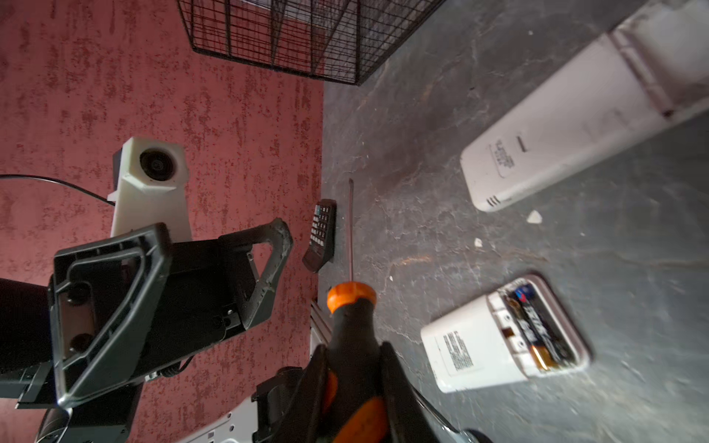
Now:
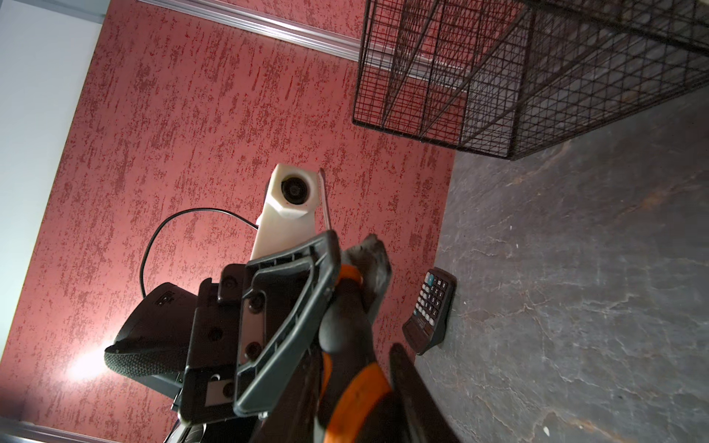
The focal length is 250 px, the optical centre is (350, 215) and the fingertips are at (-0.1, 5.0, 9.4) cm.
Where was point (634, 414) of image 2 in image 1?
[425, 238]
